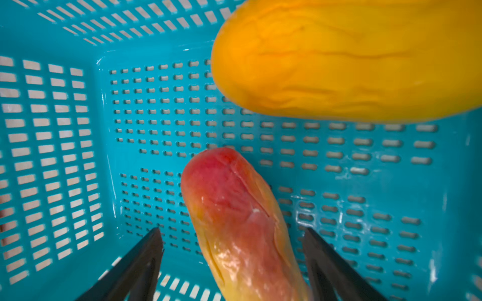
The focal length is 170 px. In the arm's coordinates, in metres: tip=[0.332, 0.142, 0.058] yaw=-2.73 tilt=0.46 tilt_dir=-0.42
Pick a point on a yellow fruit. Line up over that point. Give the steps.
Yellow fruit: pixel (370, 61)
Spot straight below the gripper: (236, 240)
Error right in the picture ≈ 0.051 m
Error up in the picture ≈ 0.082 m
Picture right, in the arm's axes = (cos(yaw), sin(yaw)) = (cos(-2.73), sin(-2.73)) = (-0.916, -0.400)
Picture up, in the arm's axes = (-sin(yaw), cos(yaw)) = (0.400, -0.916)
Move = error right * picture right + error up * picture up = 0.051 * (-0.916, -0.400) + 0.082 * (0.400, -0.916) = (-0.014, -0.096) m
Target = tip + move = (0.332, 0.142) + (-0.014, -0.096) = (0.318, 0.046) m
Length of the move = sqrt((-0.014)^2 + (-0.096)^2) = 0.097 m
Already lined up (within 0.02 m)? 0.097 >= 0.02, so no
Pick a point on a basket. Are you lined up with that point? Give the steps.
Basket: pixel (114, 105)
Spot straight below the gripper: (236, 240)
Error right in the picture ≈ -0.143 m
Error up in the picture ≈ 0.077 m
Picture right, in the arm's axes = (cos(yaw), sin(yaw)) = (cos(-2.73), sin(-2.73)) = (-0.916, -0.400)
Picture up, in the arm's axes = (-sin(yaw), cos(yaw)) = (0.400, -0.916)
Move = error right * picture right + error up * picture up = -0.143 * (-0.916, -0.400) + 0.077 * (0.400, -0.916) = (0.162, -0.013) m
Target = tip + move = (0.332, 0.142) + (0.162, -0.013) = (0.494, 0.129) m
Length of the move = sqrt(0.162^2 + (-0.013)^2) = 0.163 m
Lined up (within 0.02 m)? 0.163 >= 0.02, so no
